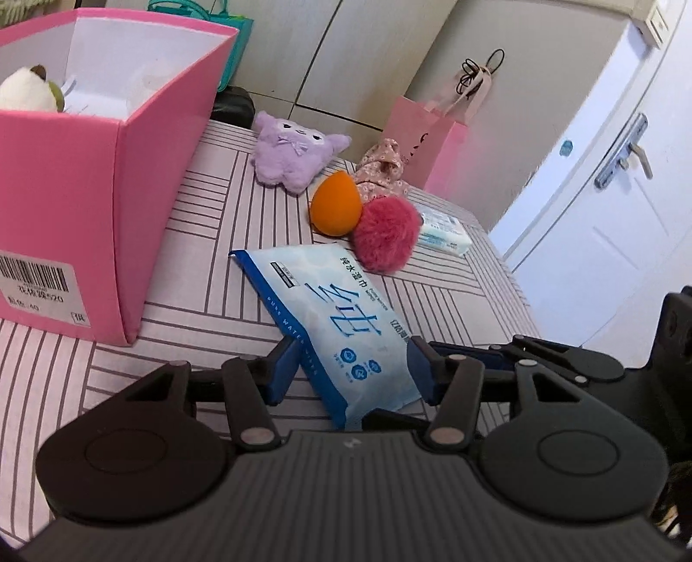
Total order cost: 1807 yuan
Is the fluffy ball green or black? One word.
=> Pink
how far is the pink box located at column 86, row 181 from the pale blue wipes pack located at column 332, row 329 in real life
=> Around 5.3 inches.
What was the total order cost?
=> The total order cost was 1807 yuan.
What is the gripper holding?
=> Nothing; the pack lies on the table
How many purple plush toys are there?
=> Just one
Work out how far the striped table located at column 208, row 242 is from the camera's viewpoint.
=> Around 7.7 inches.
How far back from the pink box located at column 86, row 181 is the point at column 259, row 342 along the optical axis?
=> Around 4.1 inches.
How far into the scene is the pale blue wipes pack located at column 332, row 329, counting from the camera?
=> Around 6.6 inches.
